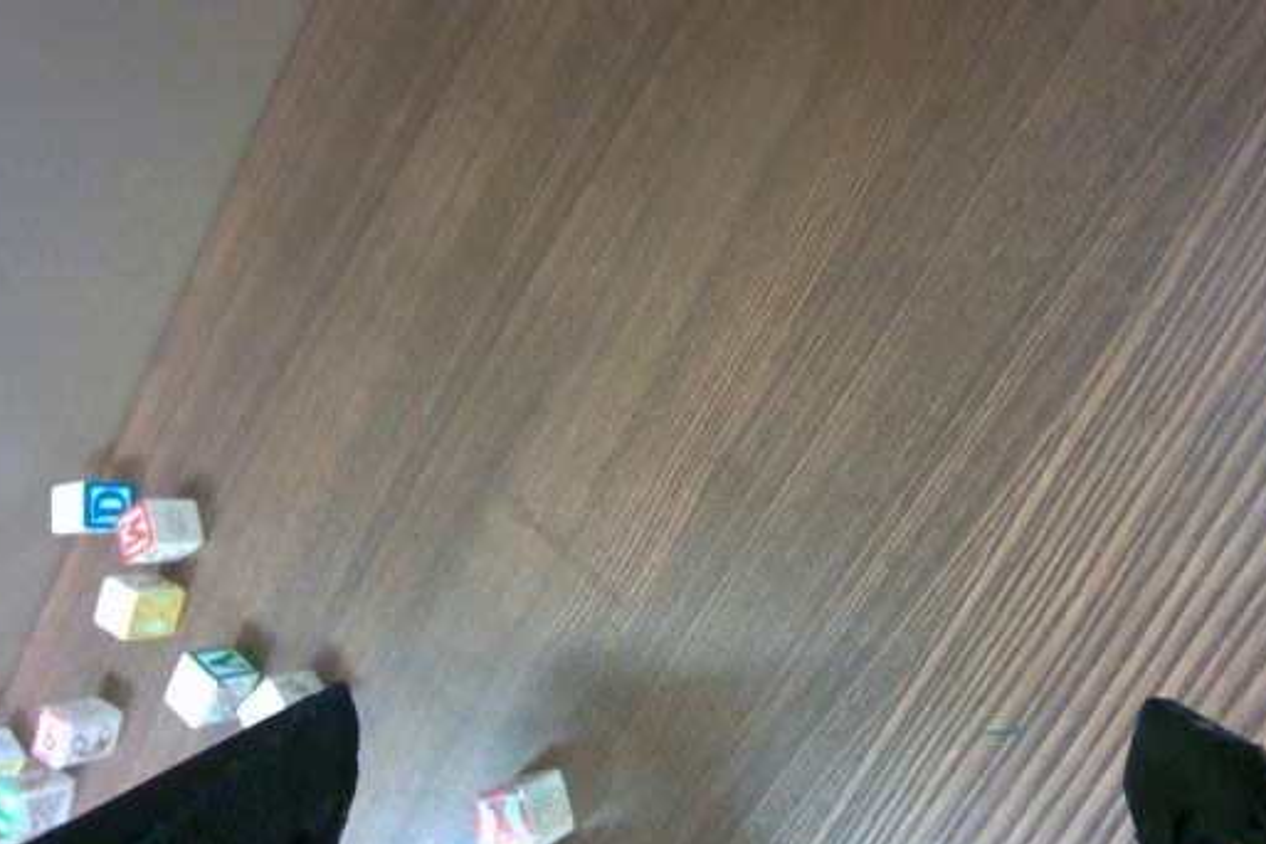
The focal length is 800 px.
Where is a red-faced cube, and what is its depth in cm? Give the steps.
Location: (507, 818)
Endpoints: (474, 829), (570, 806)
Apparent size = sqrt((570 - 474)**2 + (829 - 806)**2) = 99 px
Physical size ~ 4.2 cm
Distance = focal length * physical size / apparent size = 800 * 4.2 / 99 = 33.9 cm
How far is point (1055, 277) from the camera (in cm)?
31.5
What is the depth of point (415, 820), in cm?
40.6
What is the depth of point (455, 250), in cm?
43.2
